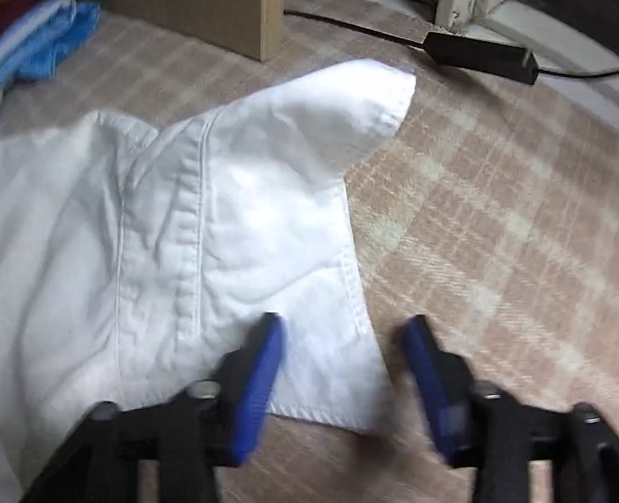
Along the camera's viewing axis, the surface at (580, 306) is 0.146 metres out.
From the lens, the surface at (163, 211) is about 0.137 metres away.
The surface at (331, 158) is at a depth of 0.135 metres.
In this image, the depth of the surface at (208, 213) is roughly 0.133 metres.
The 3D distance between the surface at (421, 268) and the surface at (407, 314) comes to 0.024 metres.
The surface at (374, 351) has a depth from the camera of 0.137 metres.
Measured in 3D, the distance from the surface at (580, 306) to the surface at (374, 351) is 0.118 metres.
